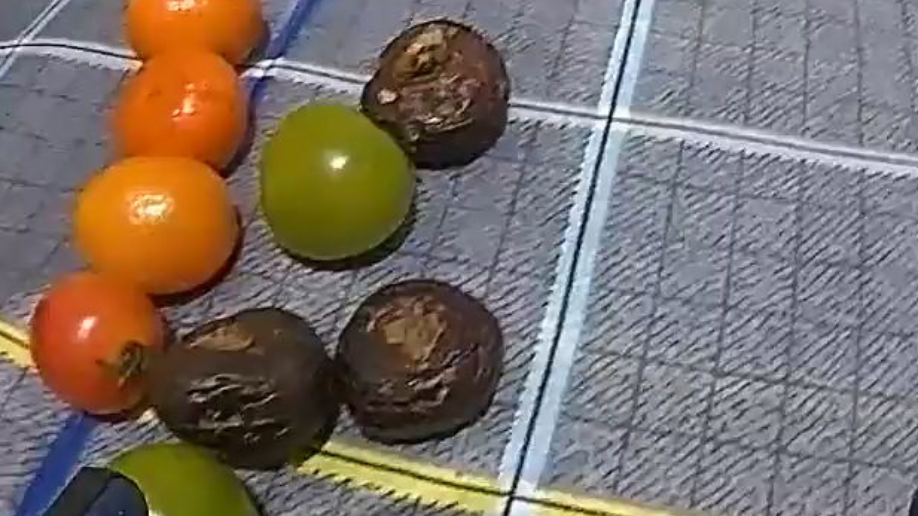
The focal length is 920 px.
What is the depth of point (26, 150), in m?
0.252
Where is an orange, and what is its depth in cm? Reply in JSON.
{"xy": [151, 217], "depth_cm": 19.7}
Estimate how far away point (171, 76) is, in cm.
22.4
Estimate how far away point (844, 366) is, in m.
0.195
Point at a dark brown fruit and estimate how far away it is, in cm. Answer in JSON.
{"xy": [424, 345], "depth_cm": 18.1}
